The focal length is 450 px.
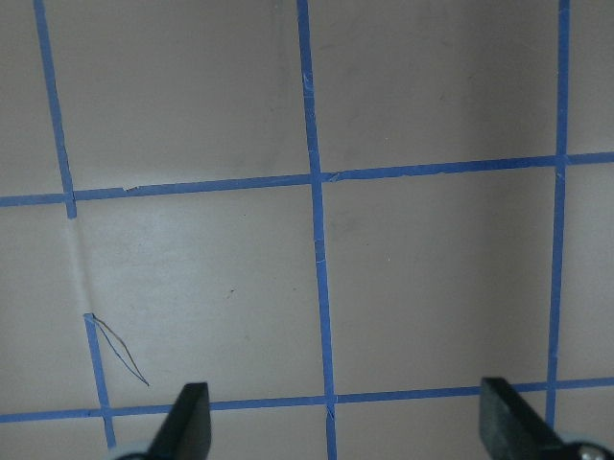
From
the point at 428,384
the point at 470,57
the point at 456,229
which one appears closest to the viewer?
the point at 470,57

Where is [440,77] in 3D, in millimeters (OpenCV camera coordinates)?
(123, -143, 417)

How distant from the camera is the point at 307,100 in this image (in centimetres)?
42.2

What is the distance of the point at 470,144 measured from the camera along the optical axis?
0.429 meters

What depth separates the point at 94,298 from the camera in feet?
1.519

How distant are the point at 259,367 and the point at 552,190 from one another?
1.141 ft

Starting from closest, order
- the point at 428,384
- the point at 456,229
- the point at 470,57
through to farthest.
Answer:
1. the point at 470,57
2. the point at 456,229
3. the point at 428,384

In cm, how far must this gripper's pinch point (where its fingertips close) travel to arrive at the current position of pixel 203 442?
5.0

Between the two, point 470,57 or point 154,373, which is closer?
point 470,57

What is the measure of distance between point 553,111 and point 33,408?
622mm

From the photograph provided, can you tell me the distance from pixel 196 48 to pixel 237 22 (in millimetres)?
45

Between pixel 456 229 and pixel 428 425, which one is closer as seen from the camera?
pixel 456 229

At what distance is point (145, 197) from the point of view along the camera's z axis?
44.2 cm

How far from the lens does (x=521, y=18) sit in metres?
0.406

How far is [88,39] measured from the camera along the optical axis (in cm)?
41.4

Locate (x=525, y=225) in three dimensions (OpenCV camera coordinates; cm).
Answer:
(21.5, -0.4, 44.4)

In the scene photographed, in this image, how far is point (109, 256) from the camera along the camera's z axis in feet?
1.490

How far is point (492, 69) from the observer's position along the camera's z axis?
415mm

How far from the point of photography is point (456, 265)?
453 millimetres

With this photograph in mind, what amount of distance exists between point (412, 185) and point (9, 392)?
0.486 metres

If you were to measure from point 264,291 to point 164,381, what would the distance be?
0.492ft

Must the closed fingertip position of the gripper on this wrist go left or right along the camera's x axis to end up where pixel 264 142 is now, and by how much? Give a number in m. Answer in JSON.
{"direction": "left", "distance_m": 0.055}

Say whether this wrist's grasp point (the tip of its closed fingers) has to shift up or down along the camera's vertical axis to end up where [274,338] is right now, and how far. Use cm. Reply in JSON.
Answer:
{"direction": "down", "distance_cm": 5.7}

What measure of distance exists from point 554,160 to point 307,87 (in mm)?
248

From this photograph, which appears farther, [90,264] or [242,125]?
[90,264]

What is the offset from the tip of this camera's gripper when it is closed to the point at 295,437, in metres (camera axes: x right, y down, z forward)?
(-0.027, 0.172, 0.333)

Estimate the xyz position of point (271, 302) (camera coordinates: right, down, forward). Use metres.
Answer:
(-0.038, 0.075, 0.462)
